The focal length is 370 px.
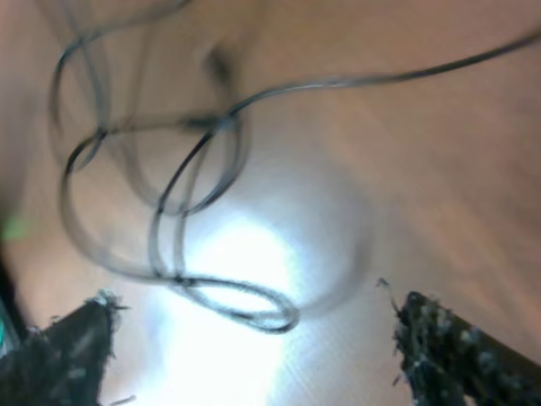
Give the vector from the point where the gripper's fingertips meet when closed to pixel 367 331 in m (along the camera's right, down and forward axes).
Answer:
(0.075, 0.055, 0.167)

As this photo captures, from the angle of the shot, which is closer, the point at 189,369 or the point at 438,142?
the point at 438,142

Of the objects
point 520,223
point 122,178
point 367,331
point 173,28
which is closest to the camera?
point 520,223

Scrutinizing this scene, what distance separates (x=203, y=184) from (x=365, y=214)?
13.8cm

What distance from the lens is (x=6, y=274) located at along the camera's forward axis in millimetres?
422

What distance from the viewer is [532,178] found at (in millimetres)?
228

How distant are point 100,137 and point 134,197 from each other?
3.10 inches

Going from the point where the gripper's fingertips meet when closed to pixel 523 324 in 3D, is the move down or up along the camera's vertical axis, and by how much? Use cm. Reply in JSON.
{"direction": "down", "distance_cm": 3.8}

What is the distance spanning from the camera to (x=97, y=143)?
365mm

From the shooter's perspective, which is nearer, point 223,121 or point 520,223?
point 520,223

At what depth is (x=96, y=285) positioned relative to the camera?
0.363m

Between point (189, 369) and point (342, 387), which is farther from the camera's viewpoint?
point (189, 369)

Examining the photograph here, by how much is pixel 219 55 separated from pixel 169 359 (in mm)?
273

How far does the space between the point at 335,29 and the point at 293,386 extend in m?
0.270

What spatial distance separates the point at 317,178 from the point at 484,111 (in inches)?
4.47

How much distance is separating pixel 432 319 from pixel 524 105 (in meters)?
0.203

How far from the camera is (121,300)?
1.148 ft

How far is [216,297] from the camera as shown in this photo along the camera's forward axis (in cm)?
30.9

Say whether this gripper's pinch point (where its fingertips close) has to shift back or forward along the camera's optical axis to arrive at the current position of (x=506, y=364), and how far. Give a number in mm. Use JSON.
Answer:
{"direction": "back", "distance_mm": 28}

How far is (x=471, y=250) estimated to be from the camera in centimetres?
23.9

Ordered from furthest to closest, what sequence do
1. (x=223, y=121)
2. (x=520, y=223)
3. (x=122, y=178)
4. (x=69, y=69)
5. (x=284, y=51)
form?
(x=69, y=69) → (x=122, y=178) → (x=223, y=121) → (x=284, y=51) → (x=520, y=223)

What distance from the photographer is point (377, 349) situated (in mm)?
260

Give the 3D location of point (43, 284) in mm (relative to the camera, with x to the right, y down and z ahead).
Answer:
(-258, 93, 395)

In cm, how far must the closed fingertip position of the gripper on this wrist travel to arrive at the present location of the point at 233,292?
21.3

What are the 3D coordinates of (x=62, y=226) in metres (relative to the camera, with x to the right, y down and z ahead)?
(-0.228, 0.025, 0.384)

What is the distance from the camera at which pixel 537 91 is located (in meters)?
0.228

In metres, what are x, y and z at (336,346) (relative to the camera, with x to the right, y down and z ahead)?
(0.047, 0.105, 0.270)
